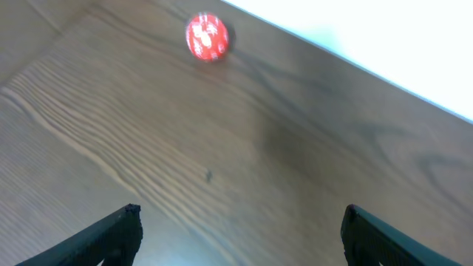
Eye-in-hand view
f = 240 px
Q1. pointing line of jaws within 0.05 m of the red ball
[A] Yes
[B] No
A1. B

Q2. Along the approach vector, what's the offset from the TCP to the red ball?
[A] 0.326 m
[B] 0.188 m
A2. A

